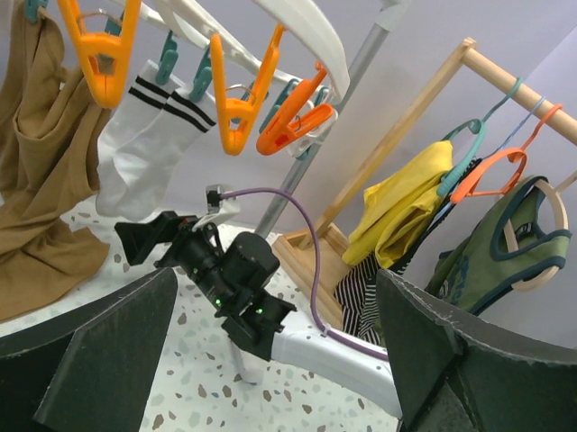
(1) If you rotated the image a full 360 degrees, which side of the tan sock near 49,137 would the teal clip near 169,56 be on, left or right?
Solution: right
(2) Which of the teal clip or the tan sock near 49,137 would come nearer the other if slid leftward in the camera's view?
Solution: the teal clip
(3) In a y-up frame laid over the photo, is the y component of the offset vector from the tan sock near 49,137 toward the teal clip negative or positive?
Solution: positive
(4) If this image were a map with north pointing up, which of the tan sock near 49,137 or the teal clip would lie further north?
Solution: the teal clip
